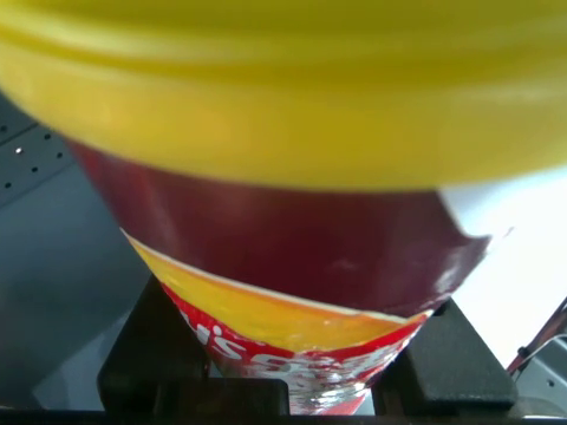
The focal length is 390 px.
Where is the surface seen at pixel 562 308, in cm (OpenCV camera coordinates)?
(29.5, 10.2, 43.1)

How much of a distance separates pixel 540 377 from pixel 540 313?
0.242 ft

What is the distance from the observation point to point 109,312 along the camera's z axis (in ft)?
0.920

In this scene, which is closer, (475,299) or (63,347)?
(63,347)

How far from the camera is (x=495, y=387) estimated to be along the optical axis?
7.1cm

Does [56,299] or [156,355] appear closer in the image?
[156,355]

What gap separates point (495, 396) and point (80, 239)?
0.314m

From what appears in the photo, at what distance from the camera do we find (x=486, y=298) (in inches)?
17.12

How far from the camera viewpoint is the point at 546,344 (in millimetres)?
397

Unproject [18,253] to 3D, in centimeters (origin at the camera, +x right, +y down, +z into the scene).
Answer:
(-21.5, 3.3, 29.3)

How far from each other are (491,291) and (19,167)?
0.484 m

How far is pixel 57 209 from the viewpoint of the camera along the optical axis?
31.7cm

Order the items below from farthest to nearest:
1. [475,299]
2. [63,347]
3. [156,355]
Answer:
[475,299]
[63,347]
[156,355]

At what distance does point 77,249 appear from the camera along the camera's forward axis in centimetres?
30.3

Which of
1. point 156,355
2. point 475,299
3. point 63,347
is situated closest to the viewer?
point 156,355

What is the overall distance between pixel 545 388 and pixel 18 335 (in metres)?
0.469

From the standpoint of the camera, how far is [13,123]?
0.916 feet

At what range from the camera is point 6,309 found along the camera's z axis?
0.885 ft

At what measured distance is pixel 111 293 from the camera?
288 mm

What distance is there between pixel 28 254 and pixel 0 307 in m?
0.045

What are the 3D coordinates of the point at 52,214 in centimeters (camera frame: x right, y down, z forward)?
(-19.8, 0.1, 31.5)
